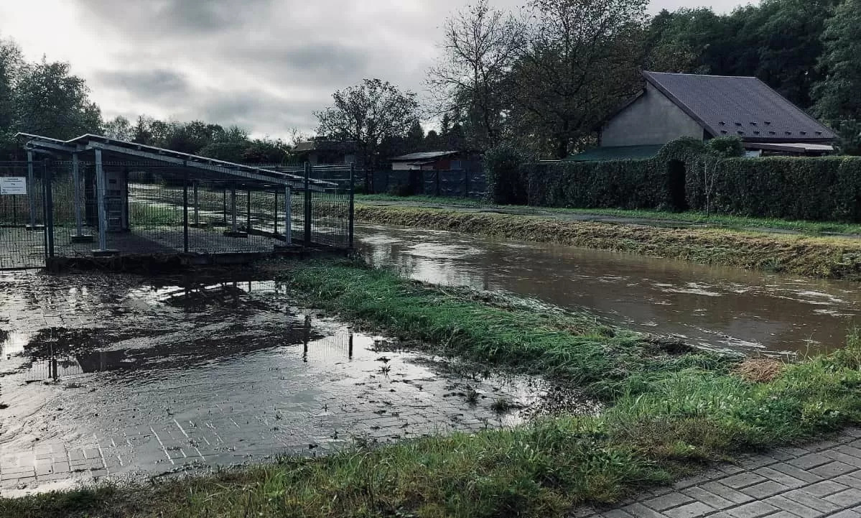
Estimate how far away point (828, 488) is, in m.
4.008
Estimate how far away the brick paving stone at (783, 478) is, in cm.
414.8
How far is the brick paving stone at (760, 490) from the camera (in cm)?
397.3
